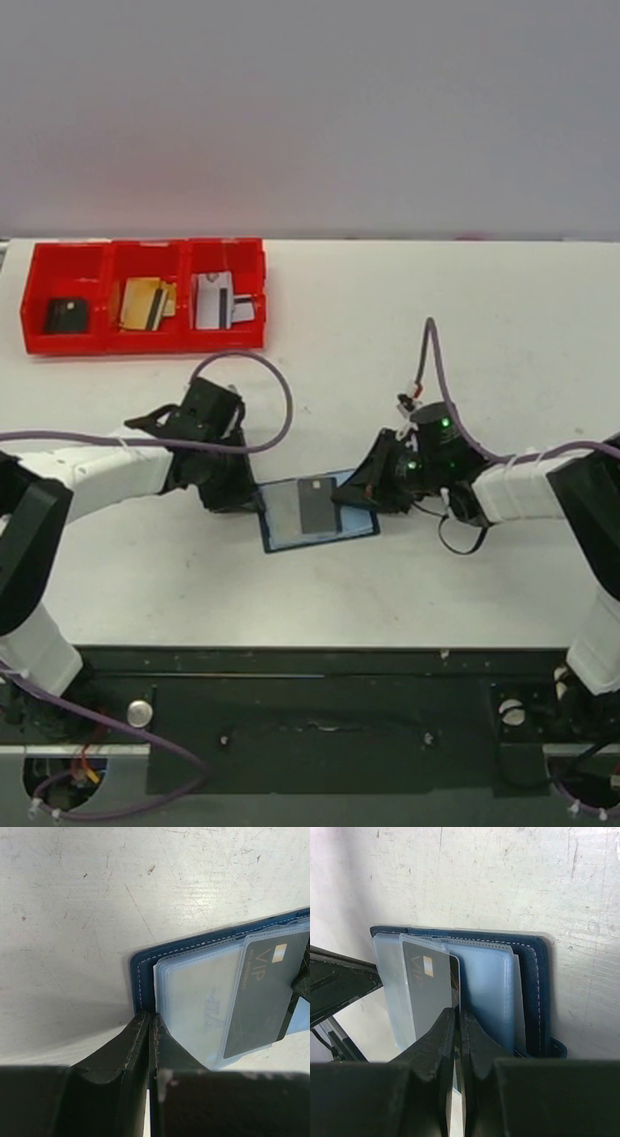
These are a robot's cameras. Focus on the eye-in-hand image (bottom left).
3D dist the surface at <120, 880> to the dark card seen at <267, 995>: 11.6 cm
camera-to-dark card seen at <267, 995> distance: 17.4 cm
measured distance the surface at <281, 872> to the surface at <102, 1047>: 12.2 cm
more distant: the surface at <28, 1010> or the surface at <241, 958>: the surface at <241, 958>
